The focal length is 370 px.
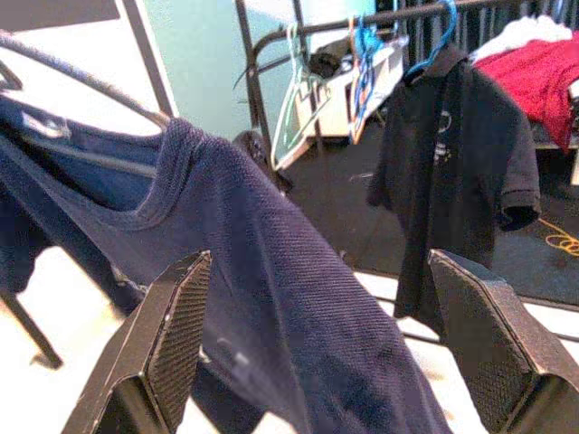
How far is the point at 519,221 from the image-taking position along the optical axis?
1.884ft

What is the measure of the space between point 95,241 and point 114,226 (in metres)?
0.050

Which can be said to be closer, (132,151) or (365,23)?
(132,151)

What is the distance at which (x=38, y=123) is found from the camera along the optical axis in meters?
0.241

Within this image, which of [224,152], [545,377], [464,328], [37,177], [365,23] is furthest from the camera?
[365,23]

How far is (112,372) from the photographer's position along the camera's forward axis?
6.7 cm

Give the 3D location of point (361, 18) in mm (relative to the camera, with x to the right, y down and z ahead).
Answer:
(127, -337, 643)

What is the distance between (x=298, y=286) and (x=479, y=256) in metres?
0.625

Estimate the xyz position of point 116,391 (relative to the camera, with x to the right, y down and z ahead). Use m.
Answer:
(-0.030, 0.031, 0.065)

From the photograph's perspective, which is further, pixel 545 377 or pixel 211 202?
pixel 211 202

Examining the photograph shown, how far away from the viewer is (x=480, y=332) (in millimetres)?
83

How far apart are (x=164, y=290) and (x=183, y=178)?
0.343 ft

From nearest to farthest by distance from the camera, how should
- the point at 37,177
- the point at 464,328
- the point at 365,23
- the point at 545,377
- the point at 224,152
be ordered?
the point at 545,377 → the point at 464,328 → the point at 224,152 → the point at 37,177 → the point at 365,23

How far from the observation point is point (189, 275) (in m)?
0.094

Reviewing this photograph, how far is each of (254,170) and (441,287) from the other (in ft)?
0.322

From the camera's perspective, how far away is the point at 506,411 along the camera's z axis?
75 mm

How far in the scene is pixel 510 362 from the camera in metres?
0.072

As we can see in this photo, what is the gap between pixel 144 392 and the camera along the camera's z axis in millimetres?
68

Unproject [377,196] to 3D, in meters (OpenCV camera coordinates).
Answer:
(0.209, -0.039, 0.868)

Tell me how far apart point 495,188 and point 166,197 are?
550mm

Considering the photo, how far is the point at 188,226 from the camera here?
7.95 inches
